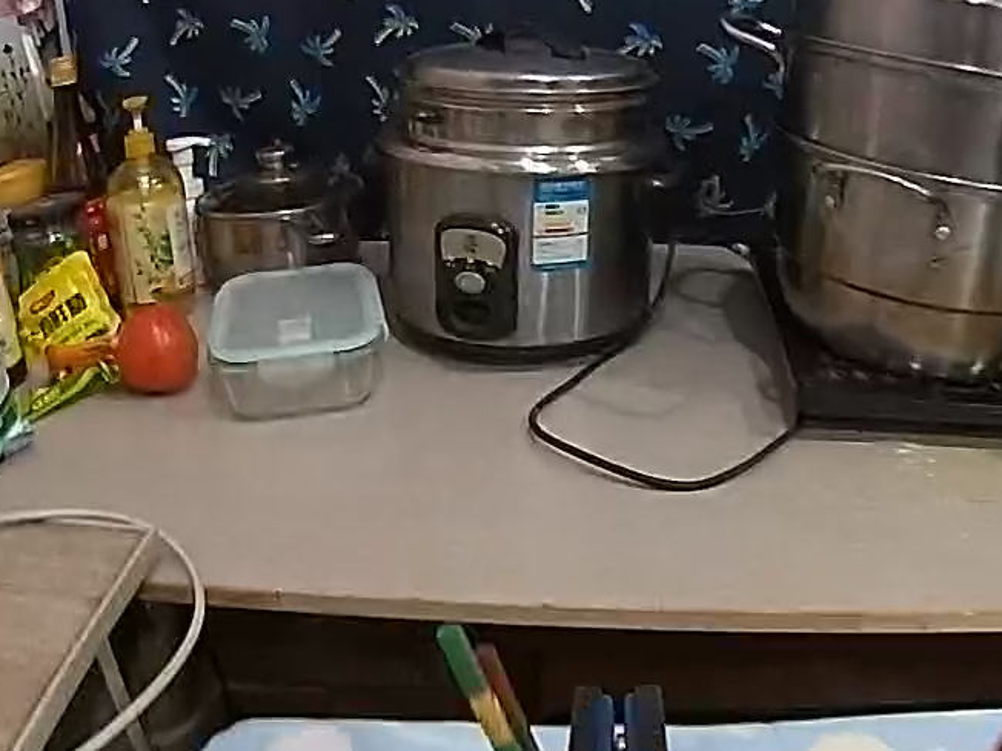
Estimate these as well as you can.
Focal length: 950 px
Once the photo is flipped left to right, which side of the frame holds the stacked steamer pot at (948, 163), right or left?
left
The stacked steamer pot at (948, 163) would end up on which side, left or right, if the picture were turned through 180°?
left
